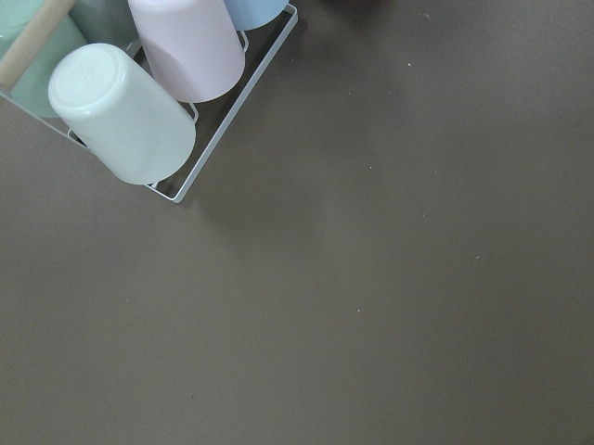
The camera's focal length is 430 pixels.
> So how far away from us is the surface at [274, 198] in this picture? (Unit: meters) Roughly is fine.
0.41 meters
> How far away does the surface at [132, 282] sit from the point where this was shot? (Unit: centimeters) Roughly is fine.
41 centimeters
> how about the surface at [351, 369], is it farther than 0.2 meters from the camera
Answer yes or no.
yes
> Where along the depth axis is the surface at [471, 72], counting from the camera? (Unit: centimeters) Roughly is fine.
41 centimeters
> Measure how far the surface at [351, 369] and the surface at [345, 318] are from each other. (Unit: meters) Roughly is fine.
0.04 meters
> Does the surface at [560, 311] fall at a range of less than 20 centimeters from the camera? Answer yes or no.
no
